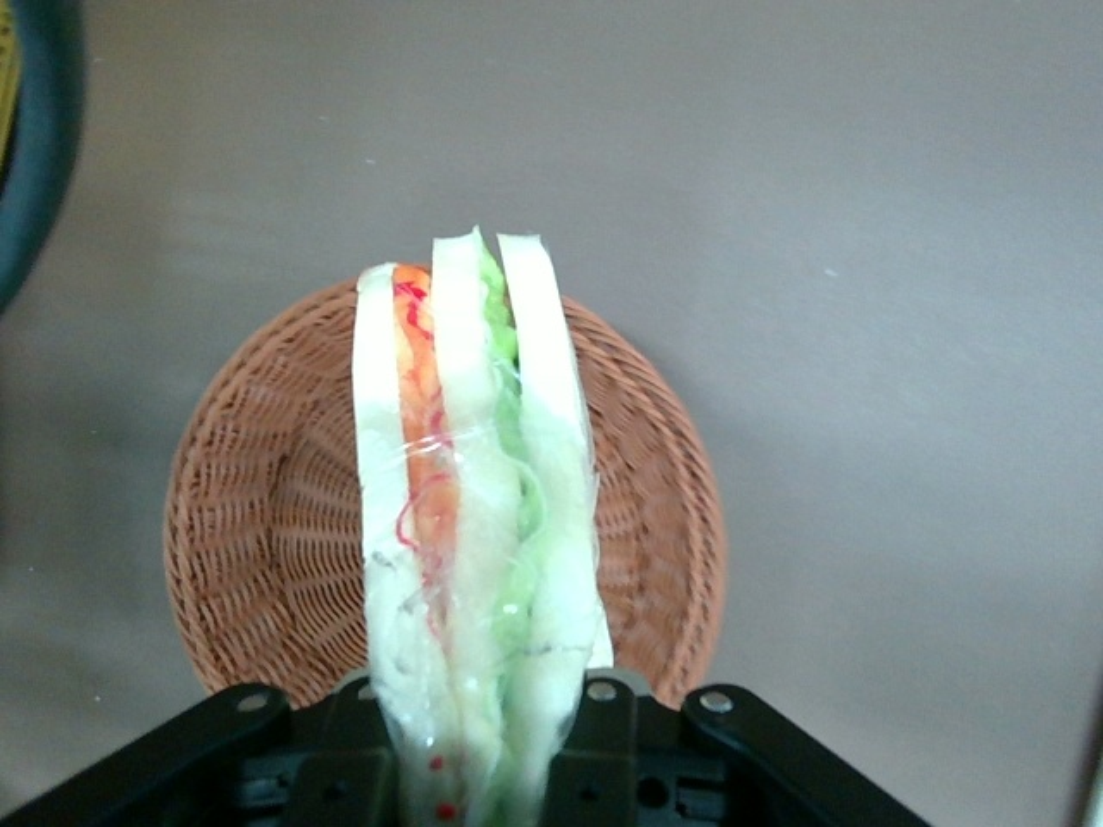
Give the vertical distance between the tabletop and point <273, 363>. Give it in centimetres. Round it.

Measured up from the tabletop, point <273, 363> is at 5 cm.

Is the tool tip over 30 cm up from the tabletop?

Nope.

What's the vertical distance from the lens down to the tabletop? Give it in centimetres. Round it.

The camera is 38 cm above the tabletop.

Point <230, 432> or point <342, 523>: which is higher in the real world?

The one that's higher is point <230, 432>.

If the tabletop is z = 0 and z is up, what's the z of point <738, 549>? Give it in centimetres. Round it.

Measured up from the tabletop, point <738, 549> is at 0 cm.

